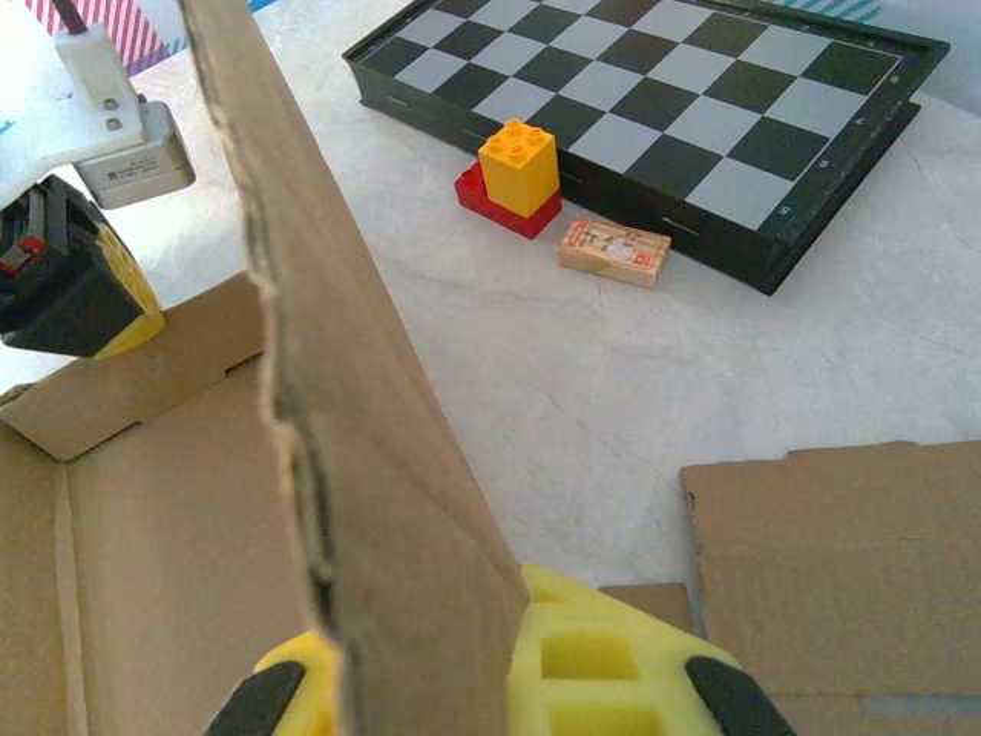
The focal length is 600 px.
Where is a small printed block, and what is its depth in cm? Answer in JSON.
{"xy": [610, 252], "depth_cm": 34.5}
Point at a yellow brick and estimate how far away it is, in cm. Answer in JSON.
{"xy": [518, 160], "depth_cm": 33.5}
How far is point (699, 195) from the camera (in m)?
0.32
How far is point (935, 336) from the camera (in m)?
0.30
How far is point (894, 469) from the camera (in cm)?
26.7
